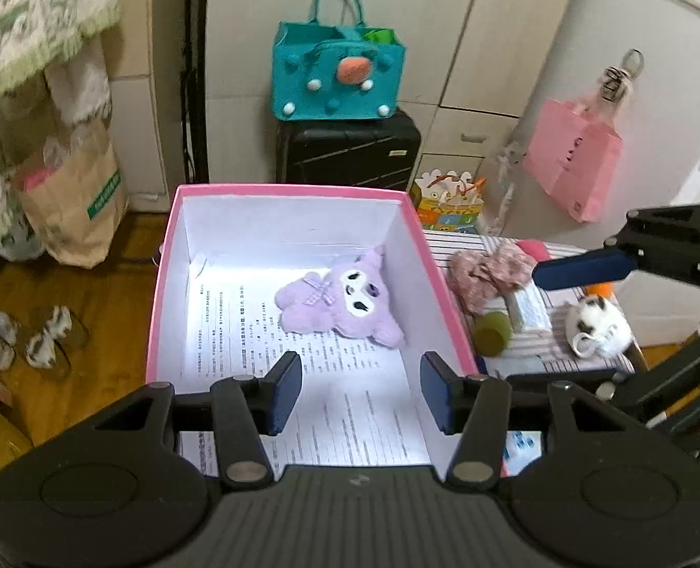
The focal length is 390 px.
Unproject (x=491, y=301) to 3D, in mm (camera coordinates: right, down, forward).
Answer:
(165, 21, 429)

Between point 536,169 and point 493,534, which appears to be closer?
point 493,534

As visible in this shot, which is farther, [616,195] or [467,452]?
[616,195]

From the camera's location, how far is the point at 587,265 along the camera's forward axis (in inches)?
6.83

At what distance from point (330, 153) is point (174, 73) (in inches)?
24.72

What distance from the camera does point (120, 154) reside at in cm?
105.5

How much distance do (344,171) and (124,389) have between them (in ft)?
2.740

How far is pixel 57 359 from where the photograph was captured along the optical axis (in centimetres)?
86.1

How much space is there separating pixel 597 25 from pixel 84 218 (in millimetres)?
1554

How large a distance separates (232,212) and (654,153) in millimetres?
956

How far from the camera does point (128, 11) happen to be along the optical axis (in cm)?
70.5

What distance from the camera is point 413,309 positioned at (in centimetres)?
32.0

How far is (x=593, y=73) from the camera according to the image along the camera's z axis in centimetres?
84.2

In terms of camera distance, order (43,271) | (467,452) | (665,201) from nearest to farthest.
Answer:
(467,452) < (665,201) < (43,271)

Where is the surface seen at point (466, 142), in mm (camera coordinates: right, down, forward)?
(404, -490, 1234)

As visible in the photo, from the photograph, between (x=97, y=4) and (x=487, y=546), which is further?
(x=97, y=4)

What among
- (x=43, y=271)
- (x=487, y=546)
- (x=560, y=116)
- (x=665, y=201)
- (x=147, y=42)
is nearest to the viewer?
(x=487, y=546)

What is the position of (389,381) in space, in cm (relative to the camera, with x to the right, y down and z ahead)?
(3.5, 8.8, 34.0)

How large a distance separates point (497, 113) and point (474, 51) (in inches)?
10.45

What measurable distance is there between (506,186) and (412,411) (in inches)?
44.34

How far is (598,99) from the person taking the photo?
2.643ft

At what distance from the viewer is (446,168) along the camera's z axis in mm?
1319

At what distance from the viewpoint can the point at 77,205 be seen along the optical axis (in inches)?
31.21
